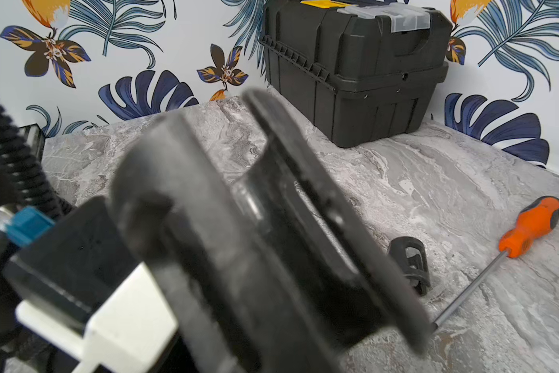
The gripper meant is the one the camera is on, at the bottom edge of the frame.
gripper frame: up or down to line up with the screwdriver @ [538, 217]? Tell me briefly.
Move down.
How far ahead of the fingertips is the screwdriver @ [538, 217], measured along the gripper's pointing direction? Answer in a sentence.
Measured along the approach axis, the fingertips are short of the screwdriver @ [538, 217] by 21 centimetres.
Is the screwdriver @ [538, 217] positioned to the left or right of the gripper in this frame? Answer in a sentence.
In the photo, the screwdriver @ [538, 217] is found to the right of the gripper.
